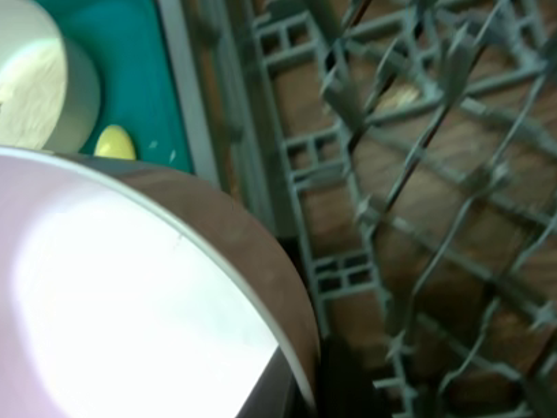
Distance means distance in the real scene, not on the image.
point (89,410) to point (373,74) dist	21 cm
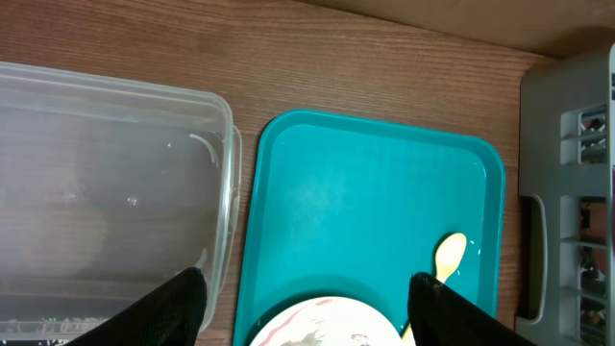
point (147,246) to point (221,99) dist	18 cm
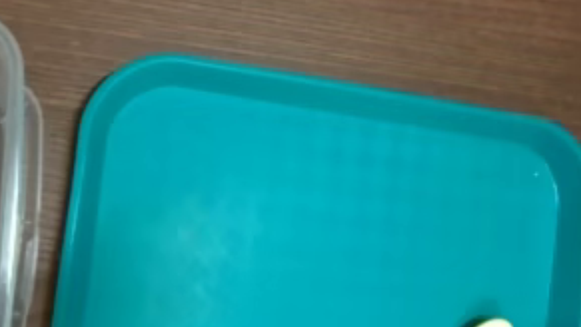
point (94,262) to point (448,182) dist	21 cm
